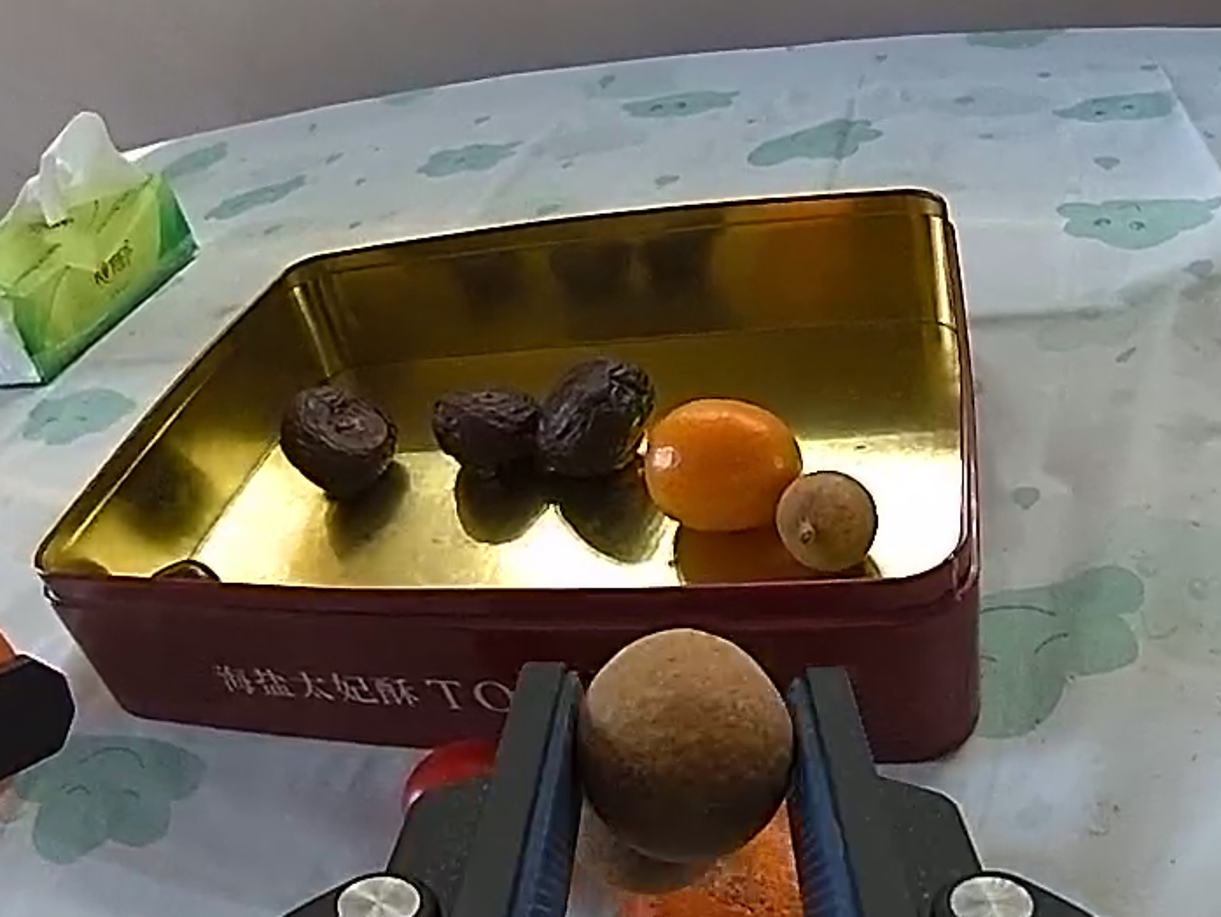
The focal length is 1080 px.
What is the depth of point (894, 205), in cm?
32.7
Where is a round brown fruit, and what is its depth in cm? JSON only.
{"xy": [686, 723], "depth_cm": 10.7}
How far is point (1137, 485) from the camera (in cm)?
26.1
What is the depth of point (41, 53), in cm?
98.0
